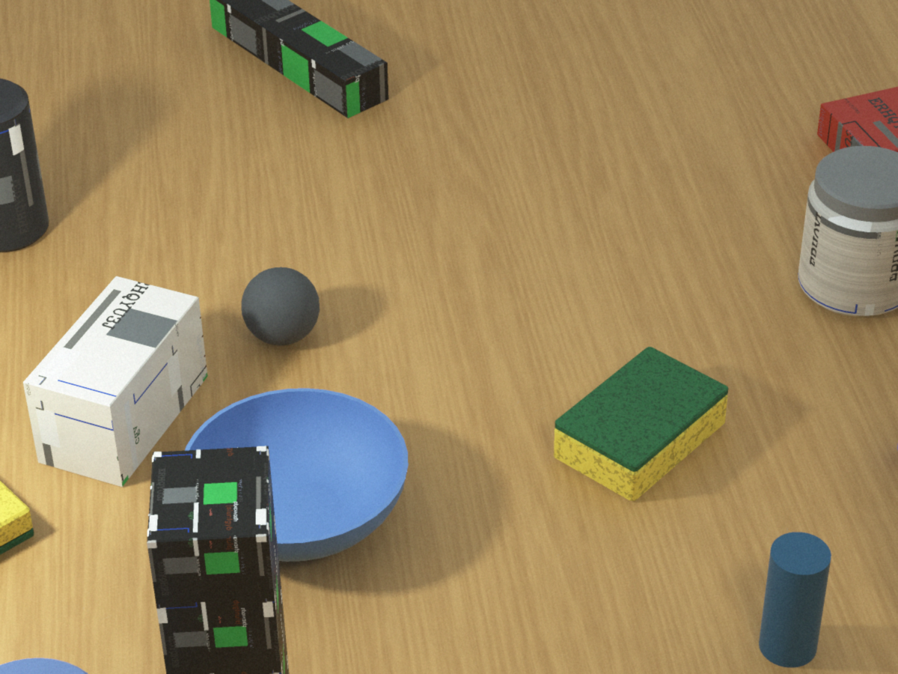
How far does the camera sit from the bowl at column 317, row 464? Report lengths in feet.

4.5

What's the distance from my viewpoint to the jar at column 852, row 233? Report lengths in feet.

4.7

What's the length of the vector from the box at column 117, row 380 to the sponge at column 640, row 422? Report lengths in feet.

1.1

